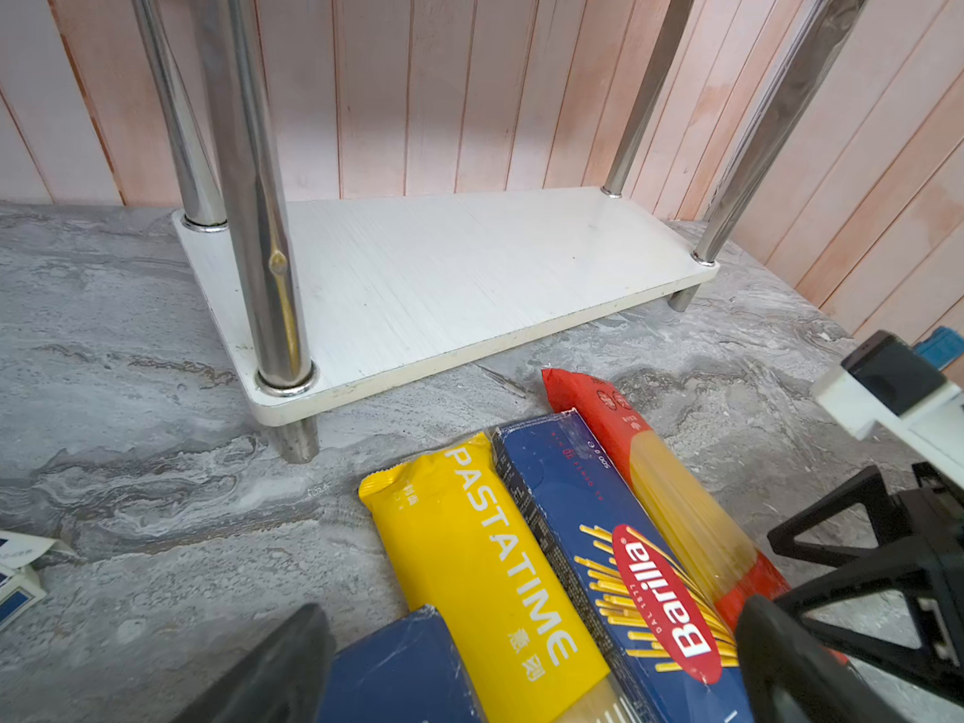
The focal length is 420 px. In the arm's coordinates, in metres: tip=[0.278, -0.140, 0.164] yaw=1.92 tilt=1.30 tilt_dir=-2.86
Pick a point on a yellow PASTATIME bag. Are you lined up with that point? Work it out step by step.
Yellow PASTATIME bag: at (467, 556)
Going straight down, the gripper lands at: (475, 714)
Offset right in the picture ≈ -0.005 m
Offset up in the picture ≈ 0.074 m
Picture right, in the arm's axes = (cos(yaw), sin(yaw)) = (cos(1.92), sin(1.92)) = (-0.342, 0.940)
Picture up, in the arm's axes = (-sin(yaw), cos(yaw)) = (-0.940, -0.342)
Move = offset right × picture right + offset up × picture up = -0.005 × (-0.342, 0.940) + 0.074 × (-0.940, -0.342) = (-0.068, -0.030) m
New position = tip + move = (0.278, -0.140) + (-0.068, -0.030) = (0.210, -0.170) m
Length of the move = √((-0.068)² + (-0.030)²) = 0.074 m
Lined up (within 0.02 m)? 0.074 ≥ 0.02, so no
